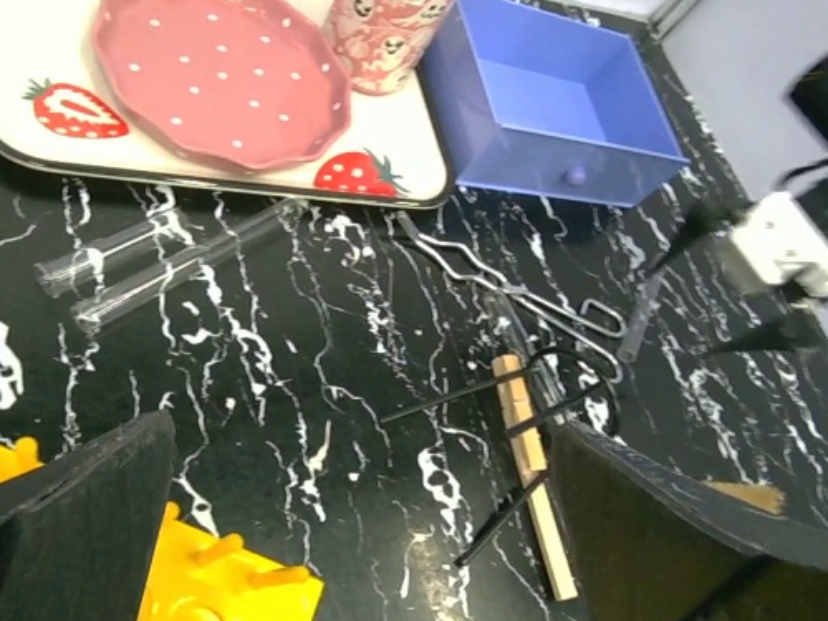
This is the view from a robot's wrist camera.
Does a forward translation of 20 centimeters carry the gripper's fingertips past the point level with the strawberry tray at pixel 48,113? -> No
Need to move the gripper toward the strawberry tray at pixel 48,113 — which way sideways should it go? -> Left
